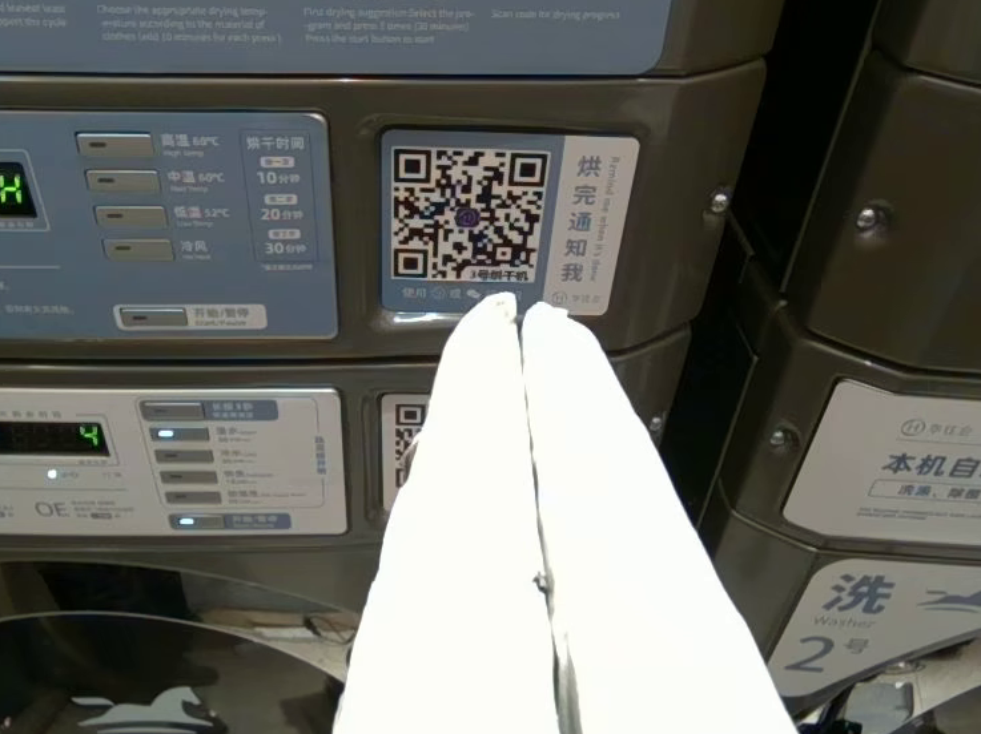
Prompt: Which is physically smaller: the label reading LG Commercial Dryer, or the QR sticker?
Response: The QR sticker.

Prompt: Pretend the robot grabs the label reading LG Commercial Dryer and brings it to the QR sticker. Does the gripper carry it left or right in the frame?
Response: Left.

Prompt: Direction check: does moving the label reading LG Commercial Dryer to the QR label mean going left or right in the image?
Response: Left.

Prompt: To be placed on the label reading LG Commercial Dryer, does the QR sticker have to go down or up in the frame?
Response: Down.

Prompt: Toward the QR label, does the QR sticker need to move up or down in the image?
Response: Down.

